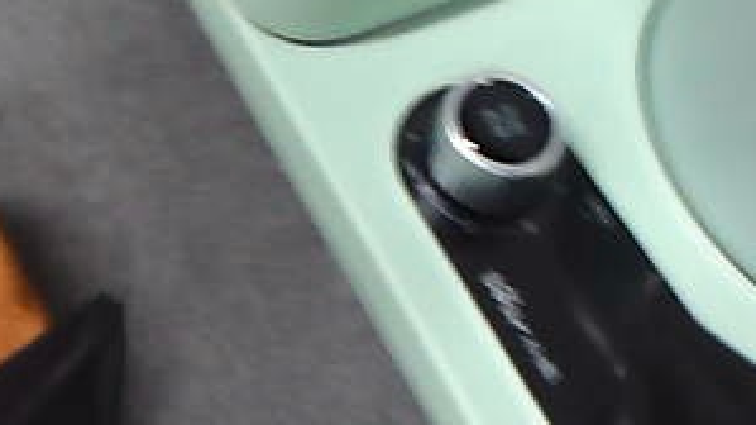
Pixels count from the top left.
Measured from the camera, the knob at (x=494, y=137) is 29.1 cm away.
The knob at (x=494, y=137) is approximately 3.2 cm in width.
